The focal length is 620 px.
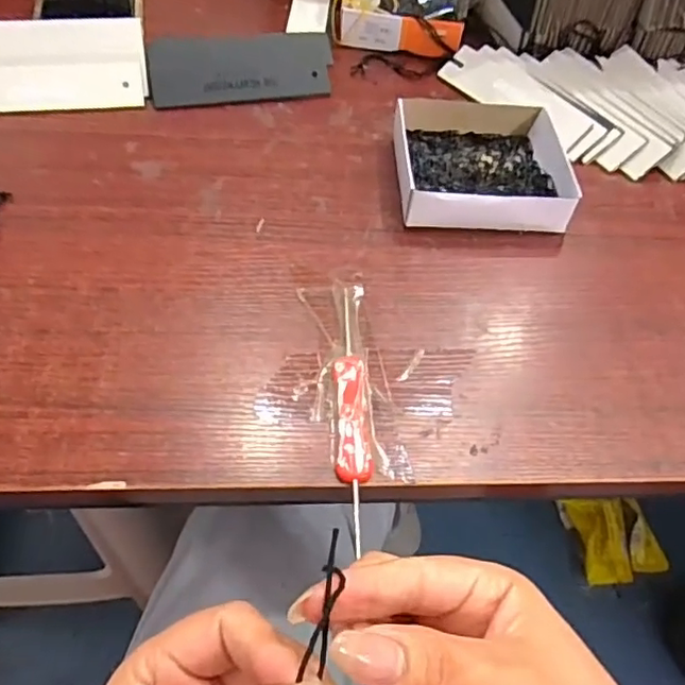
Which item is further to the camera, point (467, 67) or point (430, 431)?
point (467, 67)

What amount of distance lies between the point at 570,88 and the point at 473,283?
197 mm

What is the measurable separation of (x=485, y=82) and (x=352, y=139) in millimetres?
119

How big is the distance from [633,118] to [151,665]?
43.8cm

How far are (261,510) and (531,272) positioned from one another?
219mm

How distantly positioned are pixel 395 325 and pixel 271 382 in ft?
0.249

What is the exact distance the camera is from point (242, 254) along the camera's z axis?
0.355 metres

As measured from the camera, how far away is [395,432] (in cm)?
29.0

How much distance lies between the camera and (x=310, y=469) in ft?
0.907

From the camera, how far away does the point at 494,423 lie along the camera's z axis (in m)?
0.297

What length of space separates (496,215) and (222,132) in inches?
7.67

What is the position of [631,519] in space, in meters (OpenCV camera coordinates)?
(0.468, 0.287, 0.992)

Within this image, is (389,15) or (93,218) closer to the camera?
(93,218)

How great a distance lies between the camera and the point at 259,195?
38.8cm

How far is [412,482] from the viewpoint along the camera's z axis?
0.276m

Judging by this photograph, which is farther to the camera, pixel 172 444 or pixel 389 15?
pixel 389 15

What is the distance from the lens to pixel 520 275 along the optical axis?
1.182ft

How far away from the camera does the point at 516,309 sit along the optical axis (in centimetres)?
34.2

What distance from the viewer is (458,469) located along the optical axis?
0.282 metres

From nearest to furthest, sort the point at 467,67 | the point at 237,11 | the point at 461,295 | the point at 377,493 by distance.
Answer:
the point at 377,493 < the point at 461,295 < the point at 467,67 < the point at 237,11

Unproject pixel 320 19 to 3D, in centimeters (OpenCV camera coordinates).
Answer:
(-1.9, -27.2, 51.8)

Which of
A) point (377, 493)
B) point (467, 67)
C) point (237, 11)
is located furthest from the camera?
point (237, 11)

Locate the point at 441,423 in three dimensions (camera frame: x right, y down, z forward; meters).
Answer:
(0.048, 0.039, 0.296)
